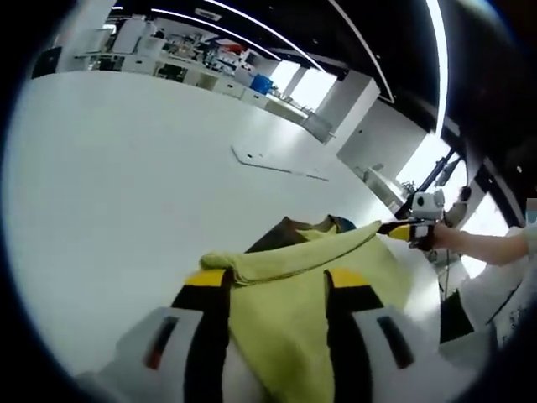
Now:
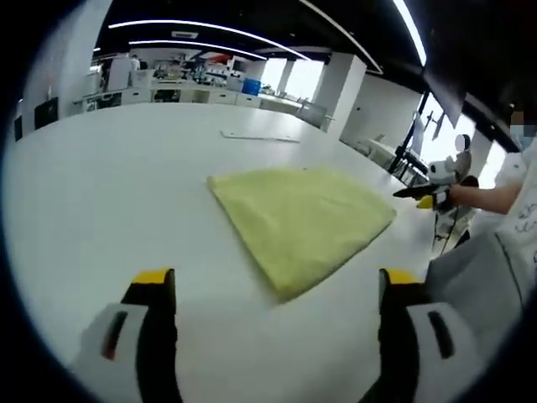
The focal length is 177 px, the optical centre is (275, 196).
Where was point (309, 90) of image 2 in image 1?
[315, 101]
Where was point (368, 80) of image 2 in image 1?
[378, 106]
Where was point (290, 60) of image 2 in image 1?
[304, 66]
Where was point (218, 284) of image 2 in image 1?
out of view
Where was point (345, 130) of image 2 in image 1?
[343, 150]
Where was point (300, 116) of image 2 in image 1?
[305, 127]
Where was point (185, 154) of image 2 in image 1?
[165, 204]
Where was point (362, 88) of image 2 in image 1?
[369, 112]
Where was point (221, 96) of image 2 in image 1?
[229, 86]
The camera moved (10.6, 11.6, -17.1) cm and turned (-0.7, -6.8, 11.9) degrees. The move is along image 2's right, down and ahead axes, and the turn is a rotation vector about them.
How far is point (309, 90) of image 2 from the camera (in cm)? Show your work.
In image 1: (315, 101)
Lens distortion: too large to triangulate
Depth by eye ≈ 519.5 cm
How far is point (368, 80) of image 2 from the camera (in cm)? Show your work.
In image 1: (378, 106)
Lens distortion: too large to triangulate
Depth by eye ≈ 398.3 cm
